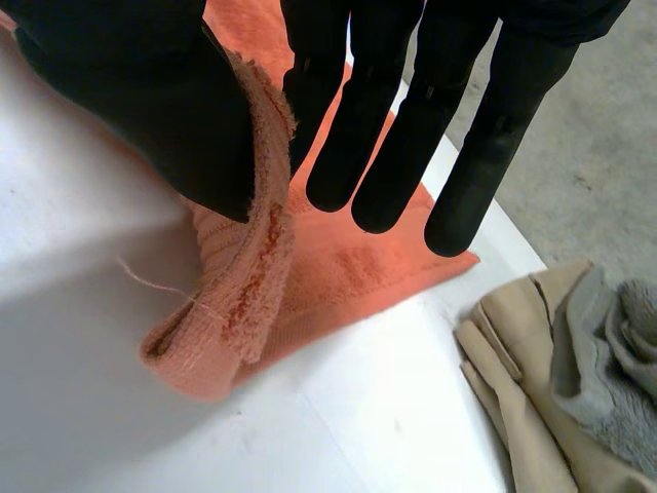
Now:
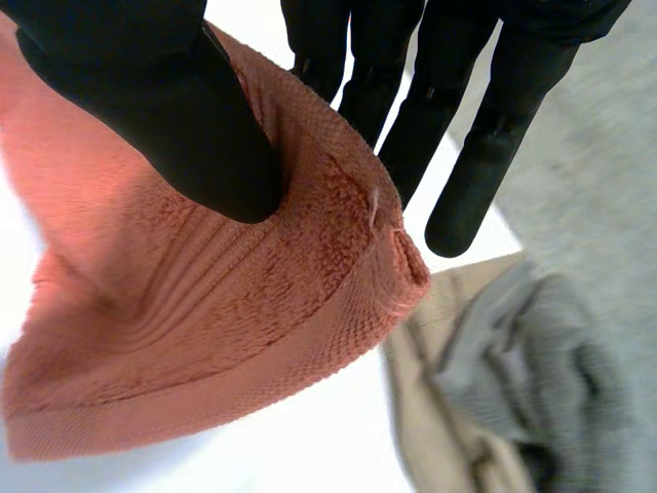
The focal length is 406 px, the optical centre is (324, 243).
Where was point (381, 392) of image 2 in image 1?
[480, 431]
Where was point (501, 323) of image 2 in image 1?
[605, 333]
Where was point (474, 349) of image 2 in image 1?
[597, 364]
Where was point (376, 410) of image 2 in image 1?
[481, 454]
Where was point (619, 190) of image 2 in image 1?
[649, 198]
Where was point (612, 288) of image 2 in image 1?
hidden
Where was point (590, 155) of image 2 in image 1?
[615, 164]
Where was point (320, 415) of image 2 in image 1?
[426, 467]
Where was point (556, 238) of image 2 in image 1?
[585, 254]
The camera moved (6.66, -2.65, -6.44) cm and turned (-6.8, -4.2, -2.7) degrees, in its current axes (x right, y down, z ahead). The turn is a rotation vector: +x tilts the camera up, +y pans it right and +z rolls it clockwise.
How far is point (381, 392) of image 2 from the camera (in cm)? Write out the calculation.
Same point in image 1: (480, 431)
Lens distortion: small
Without the rotation = (480, 431) rotated by (6.8, 4.2, 2.7) degrees = (499, 387)
Disparity in x = 499 − 381 = 118 px
Pixels from centre = 499 − 324 = 175 px
Depth = (focal length × move right − pixels from centre × move ahead) ÷ disparity = (406 × 6.66 − 175 × (-6.44)) ÷ 118 = (2703.96 − (-1127)) ÷ 118 = 3830.96 ÷ 118 = 32.5 cm
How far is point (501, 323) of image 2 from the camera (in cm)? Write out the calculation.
Same point in image 1: (605, 333)
Lens distortion: small
Without the rotation = (605, 333) rotated by (6.8, 4.2, 2.7) degrees = (641, 301)
Disparity in x = 641 − 501 = 140 px
Pixels from centre = 641 − 324 = 317 px
Depth = (focal length × move right − pixels from centre × move ahead) ÷ disparity = (406 × 6.66 − 317 × (-6.44)) ÷ 140 = (2703.96 − (-2041.48)) ÷ 140 = 4745.44 ÷ 140 = 33.9 cm
